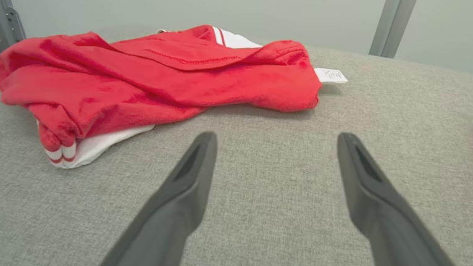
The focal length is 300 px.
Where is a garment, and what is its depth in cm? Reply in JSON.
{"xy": [102, 89], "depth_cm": 24.0}
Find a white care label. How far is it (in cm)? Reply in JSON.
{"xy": [329, 75], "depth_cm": 31.6}
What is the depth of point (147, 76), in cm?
26.4
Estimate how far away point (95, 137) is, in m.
0.223
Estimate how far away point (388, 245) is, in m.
0.069
